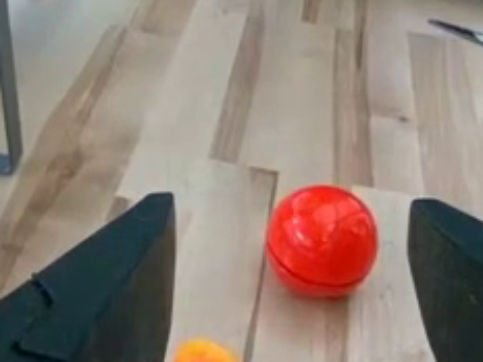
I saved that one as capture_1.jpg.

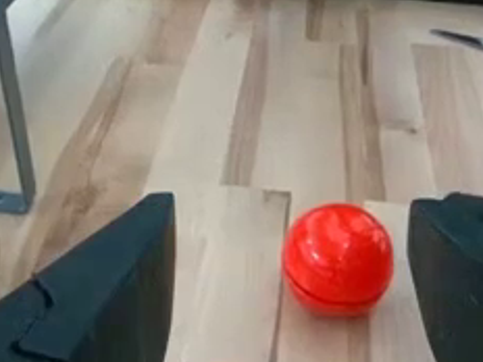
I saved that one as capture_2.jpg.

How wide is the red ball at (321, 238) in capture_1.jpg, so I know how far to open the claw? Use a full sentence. The physical width of the red ball at (321, 238) in capture_1.jpg comes out to 52 millimeters.
